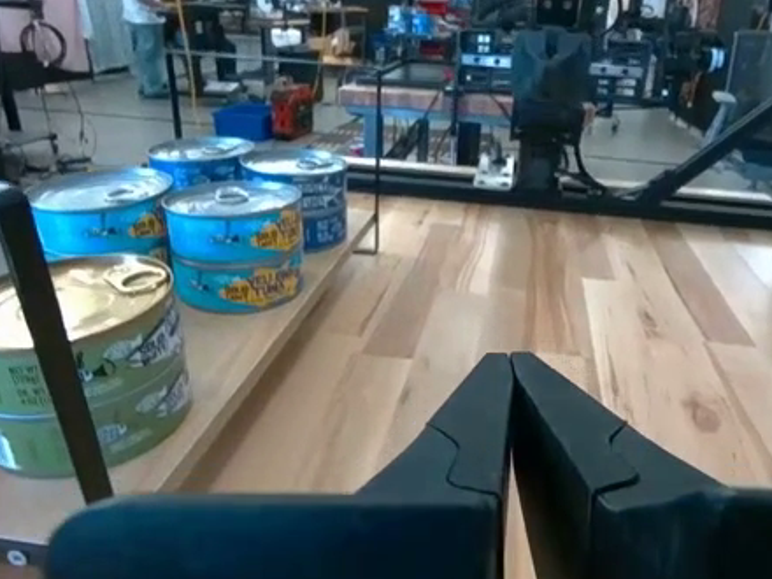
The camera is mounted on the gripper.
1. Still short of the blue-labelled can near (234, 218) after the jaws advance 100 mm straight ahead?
yes
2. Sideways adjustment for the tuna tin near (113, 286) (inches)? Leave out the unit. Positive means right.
-6.6
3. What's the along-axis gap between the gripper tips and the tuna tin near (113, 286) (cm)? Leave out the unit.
14.1
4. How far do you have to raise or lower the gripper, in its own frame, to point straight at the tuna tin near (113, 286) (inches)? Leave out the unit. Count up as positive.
-1.3
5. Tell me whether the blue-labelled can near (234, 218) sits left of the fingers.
yes
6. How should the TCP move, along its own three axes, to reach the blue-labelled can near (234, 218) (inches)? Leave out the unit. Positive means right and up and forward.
-5.8, -0.9, 9.2
